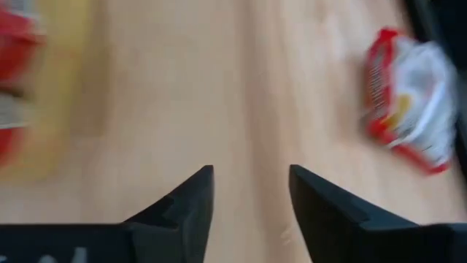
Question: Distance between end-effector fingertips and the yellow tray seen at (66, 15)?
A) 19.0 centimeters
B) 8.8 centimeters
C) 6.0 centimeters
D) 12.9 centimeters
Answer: A

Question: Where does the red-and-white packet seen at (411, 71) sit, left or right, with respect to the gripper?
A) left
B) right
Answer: B

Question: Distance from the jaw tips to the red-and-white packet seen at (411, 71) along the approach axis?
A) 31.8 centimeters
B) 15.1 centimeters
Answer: B

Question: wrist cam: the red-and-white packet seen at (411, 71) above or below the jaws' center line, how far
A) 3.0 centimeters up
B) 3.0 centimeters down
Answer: A

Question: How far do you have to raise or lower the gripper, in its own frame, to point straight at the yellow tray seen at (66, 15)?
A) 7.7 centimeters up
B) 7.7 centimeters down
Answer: A

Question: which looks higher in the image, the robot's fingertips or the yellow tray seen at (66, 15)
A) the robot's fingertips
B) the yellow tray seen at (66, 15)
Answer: B

